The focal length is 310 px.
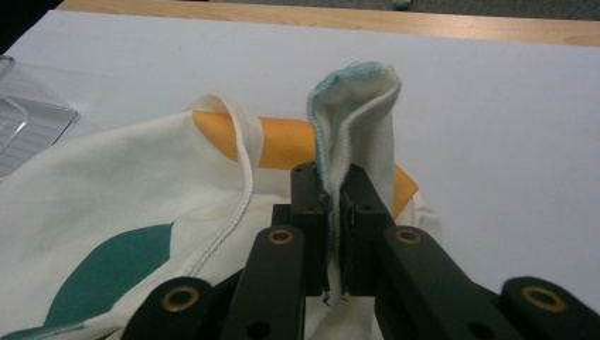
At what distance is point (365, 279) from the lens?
0.079 m

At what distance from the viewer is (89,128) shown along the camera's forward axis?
12.92 inches

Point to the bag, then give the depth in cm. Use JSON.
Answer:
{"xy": [354, 106], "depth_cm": 9.4}

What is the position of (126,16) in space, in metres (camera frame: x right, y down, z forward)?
(-0.241, -0.214, 0.426)

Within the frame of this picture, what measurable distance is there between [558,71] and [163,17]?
0.441m

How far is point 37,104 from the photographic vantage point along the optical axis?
0.337m

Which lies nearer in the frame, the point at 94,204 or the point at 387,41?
the point at 94,204

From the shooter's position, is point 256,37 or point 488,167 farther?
point 256,37

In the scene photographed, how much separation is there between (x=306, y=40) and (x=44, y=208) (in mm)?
279

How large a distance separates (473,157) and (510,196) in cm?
3.6

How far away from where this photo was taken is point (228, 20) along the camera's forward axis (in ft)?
1.267

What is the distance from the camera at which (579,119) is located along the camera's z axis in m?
0.231

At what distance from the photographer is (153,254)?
8.48 inches

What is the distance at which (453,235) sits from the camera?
20.9cm

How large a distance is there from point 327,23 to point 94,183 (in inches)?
11.31

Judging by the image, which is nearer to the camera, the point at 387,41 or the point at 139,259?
the point at 139,259

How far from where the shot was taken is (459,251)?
0.668ft

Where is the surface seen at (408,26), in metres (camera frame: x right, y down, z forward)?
(0.117, -0.155, 0.330)
